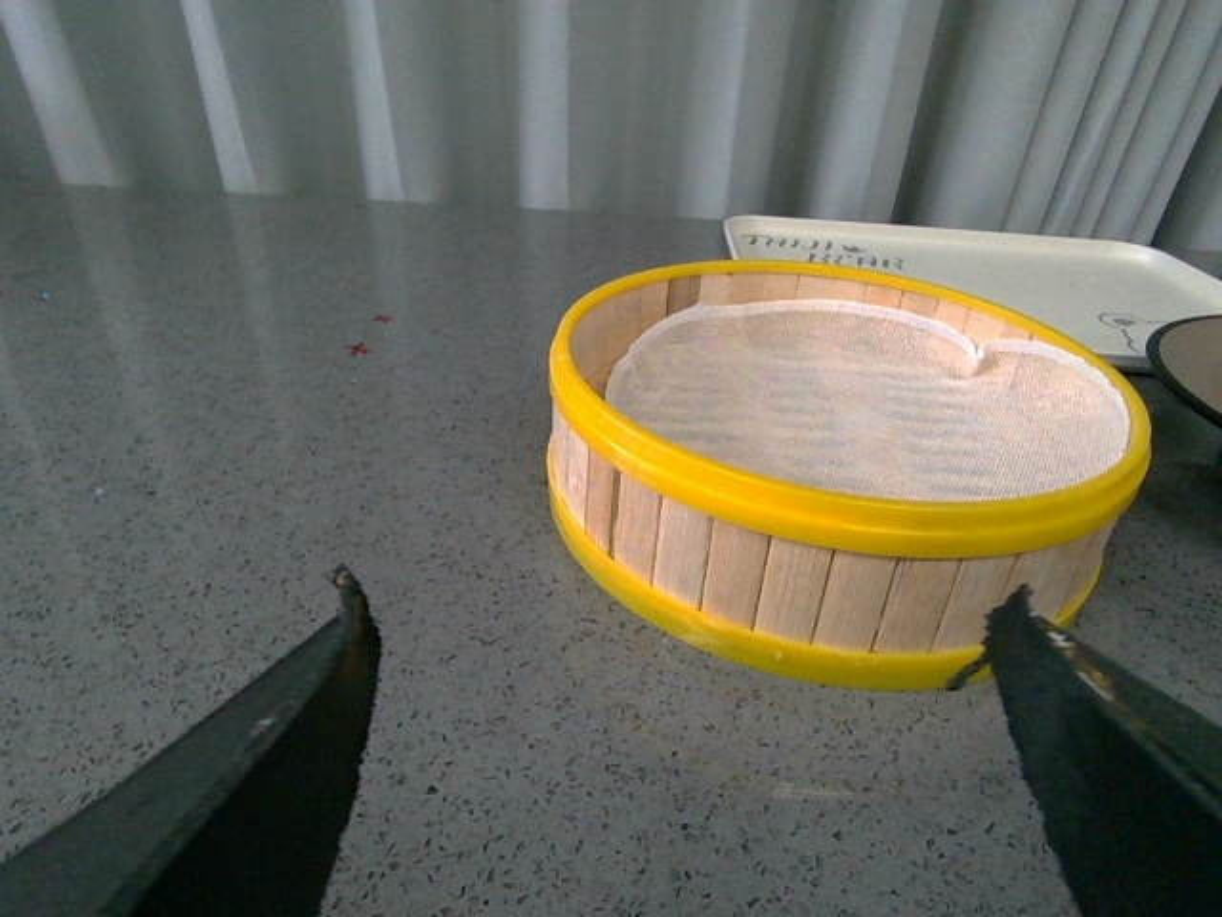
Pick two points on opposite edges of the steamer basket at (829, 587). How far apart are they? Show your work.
Actual size: about 17.6 cm
Edges: (555, 425), (1111, 524)
Apparent size = sqrt((1111 - 555)^2 + (524 - 425)^2) = 565 px
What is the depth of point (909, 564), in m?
0.209
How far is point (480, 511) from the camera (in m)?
0.303
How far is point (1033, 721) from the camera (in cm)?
9.1
